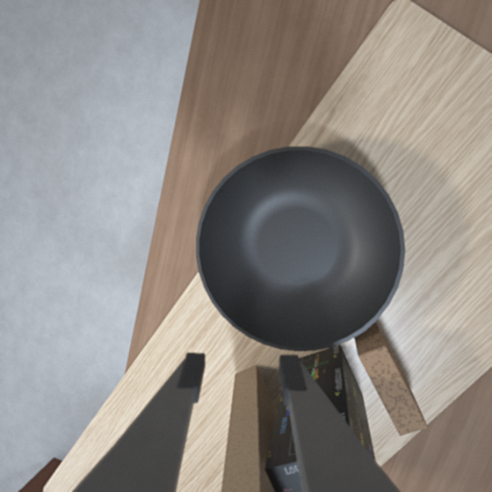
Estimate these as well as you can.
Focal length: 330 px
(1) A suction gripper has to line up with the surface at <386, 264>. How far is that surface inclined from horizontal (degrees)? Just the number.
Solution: 54
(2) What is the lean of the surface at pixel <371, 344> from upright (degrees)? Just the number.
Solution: 0
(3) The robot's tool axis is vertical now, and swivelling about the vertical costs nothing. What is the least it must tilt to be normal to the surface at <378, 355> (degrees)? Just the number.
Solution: 1
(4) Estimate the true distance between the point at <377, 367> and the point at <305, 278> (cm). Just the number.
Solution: 9
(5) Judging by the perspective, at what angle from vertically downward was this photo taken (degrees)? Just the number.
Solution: 15
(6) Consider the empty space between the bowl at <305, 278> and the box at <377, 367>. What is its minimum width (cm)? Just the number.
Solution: 1
